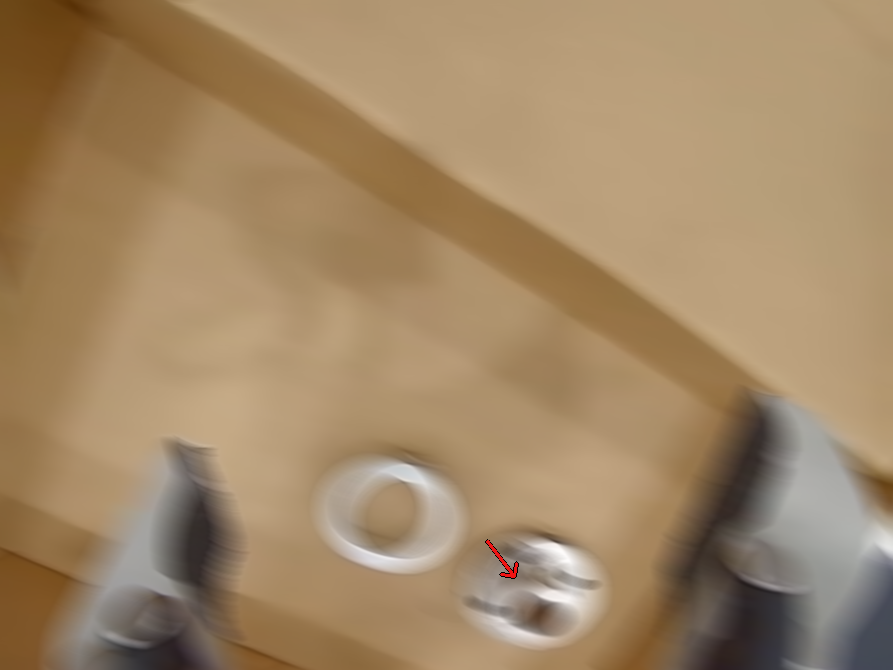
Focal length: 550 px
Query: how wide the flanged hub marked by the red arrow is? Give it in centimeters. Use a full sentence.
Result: The width of the flanged hub marked by the red arrow is 5.5 cm.
